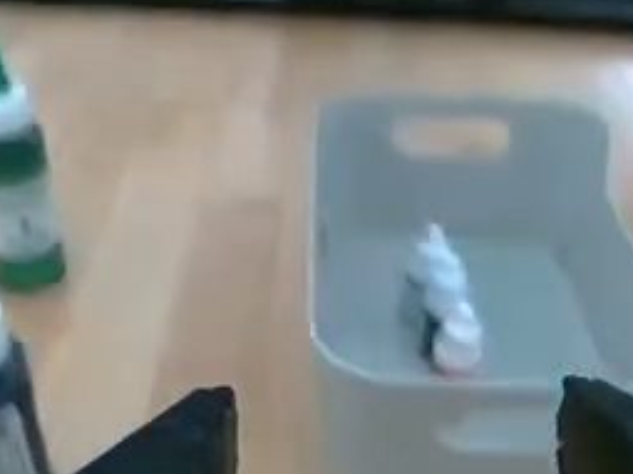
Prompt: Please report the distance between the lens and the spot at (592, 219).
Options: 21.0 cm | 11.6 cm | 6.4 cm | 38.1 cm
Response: 38.1 cm

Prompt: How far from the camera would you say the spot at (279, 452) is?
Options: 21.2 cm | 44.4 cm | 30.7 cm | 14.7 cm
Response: 30.7 cm

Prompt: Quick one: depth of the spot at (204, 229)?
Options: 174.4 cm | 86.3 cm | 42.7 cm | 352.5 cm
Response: 42.7 cm

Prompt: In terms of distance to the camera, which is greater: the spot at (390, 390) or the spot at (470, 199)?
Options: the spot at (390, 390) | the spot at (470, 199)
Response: the spot at (470, 199)

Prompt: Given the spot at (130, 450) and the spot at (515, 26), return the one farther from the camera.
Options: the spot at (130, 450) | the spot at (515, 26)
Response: the spot at (515, 26)

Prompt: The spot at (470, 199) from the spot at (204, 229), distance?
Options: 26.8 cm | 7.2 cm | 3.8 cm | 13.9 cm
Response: 13.9 cm

